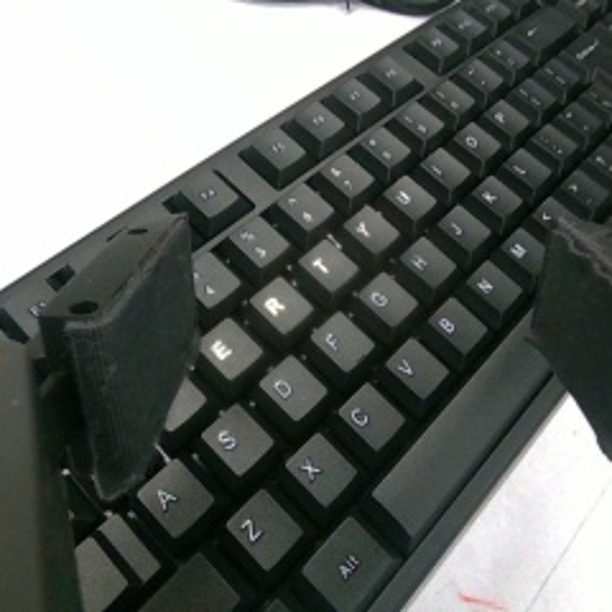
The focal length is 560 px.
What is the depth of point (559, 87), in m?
0.211
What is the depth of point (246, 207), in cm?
16.8
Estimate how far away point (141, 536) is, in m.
0.123
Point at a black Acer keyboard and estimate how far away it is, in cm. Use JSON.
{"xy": [541, 110], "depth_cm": 20.3}
